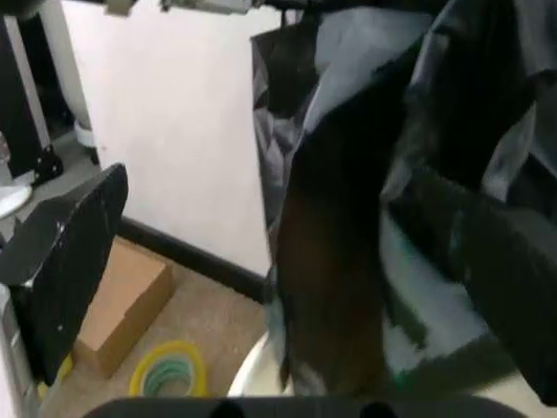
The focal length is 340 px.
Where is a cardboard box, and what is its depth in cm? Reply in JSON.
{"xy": [135, 289], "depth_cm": 65.6}
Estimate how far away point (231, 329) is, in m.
0.623
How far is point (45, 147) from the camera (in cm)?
116.2
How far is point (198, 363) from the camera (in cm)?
53.9
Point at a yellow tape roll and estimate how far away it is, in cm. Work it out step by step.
Location: (177, 359)
Endpoints: (136, 368), (205, 368)
Span in pixels = 205 - 136 = 69 px
True span ≈ 11.6 cm
Distance from the camera = focal length × true span / span in pixels = 340 × 11.6 / 69 = 57.2 cm
